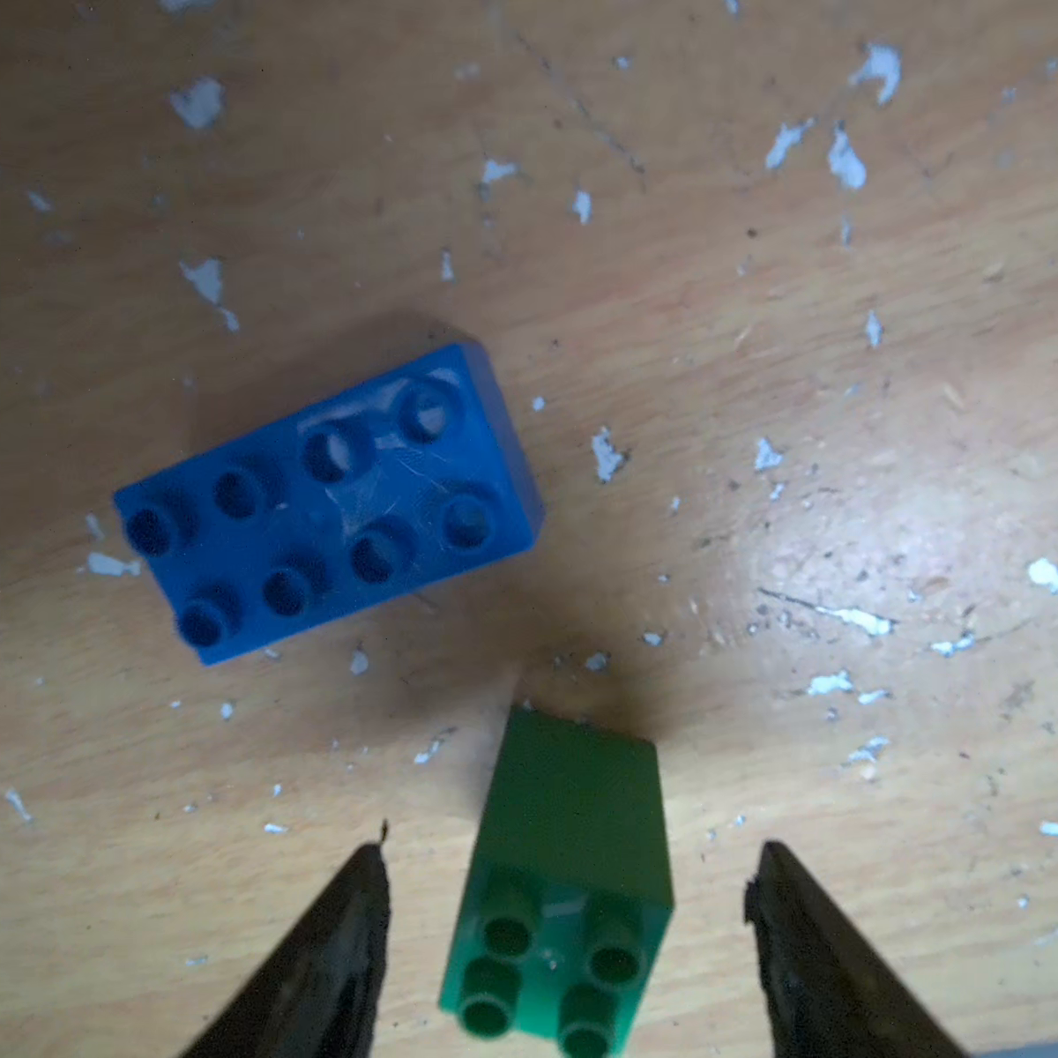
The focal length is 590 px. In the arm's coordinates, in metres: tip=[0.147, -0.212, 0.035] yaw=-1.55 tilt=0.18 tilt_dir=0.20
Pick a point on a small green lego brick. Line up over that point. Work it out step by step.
Small green lego brick: pixel (567, 879)
Going straight down, the gripper lands at: (553, 868)
Offset right in the image ≈ 0.002 m
Offset up in the image ≈ 0.004 m
Image right, in the arm's axes = (cos(yaw), sin(yaw)) = (cos(-1.55), sin(-1.55)) = (0.021, -1.000)
Image up, in the arm's axes = (-sin(yaw), cos(yaw)) = (1.000, 0.021)
Move = offset right × image right + offset up × image up = 0.002 × (0.021, -1.000) + 0.004 × (1.000, 0.021) = (0.004, -0.002) m
Goal = tip + move = (0.147, -0.212) + (0.004, -0.002) = (0.151, -0.214) m
Length of the move = √(0.004² + (-0.002)²) = 0.004 m
Lined up before moving (within 0.02 m)? 0.004 < 0.02, so yes
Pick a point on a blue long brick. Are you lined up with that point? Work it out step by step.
Blue long brick: pixel (326, 498)
Going straight down, the gripper lands at: (553, 868)
Offset right in the image ≈ -0.036 m
Offset up in the image ≈ 0.054 m
Image right, in the arm's axes = (cos(yaw), sin(yaw)) = (cos(-1.55), sin(-1.55)) = (0.021, -1.000)
Image up, in the arm's axes = (-sin(yaw), cos(yaw)) = (1.000, 0.021)
Move = offset right × image right + offset up × image up = -0.036 × (0.021, -1.000) + 0.054 × (1.000, 0.021) = (0.053, 0.037) m
Goal = tip + move = (0.147, -0.212) + (0.053, 0.037) = (0.200, -0.175) m
Length of the move = √(0.053² + 0.037²) = 0.065 m
Lined up (within 0.02 m)? 0.065 ≥ 0.02, so no
